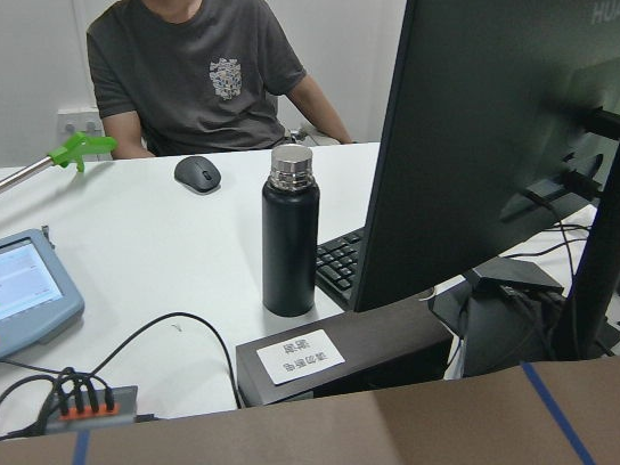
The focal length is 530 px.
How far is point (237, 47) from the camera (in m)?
1.267
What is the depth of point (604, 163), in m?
0.630
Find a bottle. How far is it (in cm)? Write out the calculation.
Pixel: (288, 190)
Opposite edges: (262, 230), (317, 230)
Size in pixels = 317 - 262 = 55 px
Physical size: about 6.6 cm
Distance from the camera = focal length * physical size / size in pixels = 530 * 6.6 / 55 = 63.6 cm
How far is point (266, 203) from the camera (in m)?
0.621
